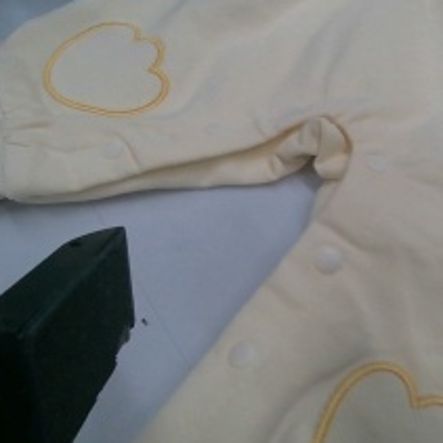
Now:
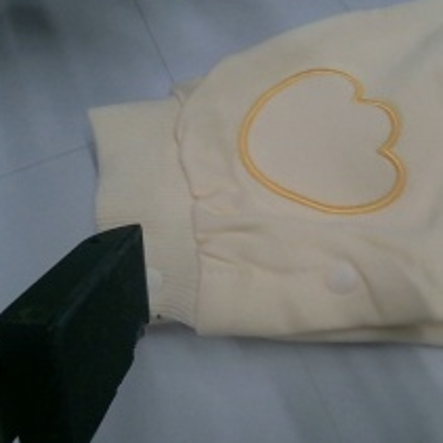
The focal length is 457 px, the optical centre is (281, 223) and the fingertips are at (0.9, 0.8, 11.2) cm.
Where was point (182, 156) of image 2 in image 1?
out of view
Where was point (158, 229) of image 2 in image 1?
out of view
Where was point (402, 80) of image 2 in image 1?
[167, 22]
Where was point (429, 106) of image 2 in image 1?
[187, 36]
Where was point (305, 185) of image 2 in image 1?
[94, 99]
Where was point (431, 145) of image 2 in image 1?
[189, 62]
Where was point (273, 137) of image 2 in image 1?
[70, 71]
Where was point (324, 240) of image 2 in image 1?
[102, 128]
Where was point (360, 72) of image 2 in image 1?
[138, 21]
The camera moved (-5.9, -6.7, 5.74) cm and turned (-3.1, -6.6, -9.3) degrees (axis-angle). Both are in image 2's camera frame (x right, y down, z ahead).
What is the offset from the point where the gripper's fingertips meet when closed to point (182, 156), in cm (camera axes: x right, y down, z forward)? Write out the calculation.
Same point in image 1: out of view, so can't triangulate
Depth ≈ 15.3 cm
Right of the camera = (x - centre x) * depth / focal length = (182 - 281) * 15.3 / 457 = -3.3 cm
Down from the camera = (y - centre y) * depth / focal length = (156 - 223) * 15.3 / 457 = -2.2 cm
From the fingertips = (right, down, depth) - fingertips = (-3.3, -2.2, 15.3) - (0.9, 0.8, 11.2) = (-4.2, -3.0, 4.1) cm
Between the fingers? no
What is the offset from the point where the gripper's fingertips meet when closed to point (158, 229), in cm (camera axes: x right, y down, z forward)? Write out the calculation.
Same point in image 1: out of view, so can't triangulate
Depth ≈ 14.1 cm
Right of the camera = (x - centre x) * depth / focal length = (158 - 281) * 14.1 / 457 = -3.8 cm
Down from the camera = (y - centre y) * depth / focal length = (229 - 223) * 14.1 / 457 = 0.2 cm
From the fingertips = (right, down, depth) - fingertips = (-3.8, 0.2, 14.1) - (0.9, 0.8, 11.2) = (-4.7, -0.6, 2.9) cm
Between the fingers? no
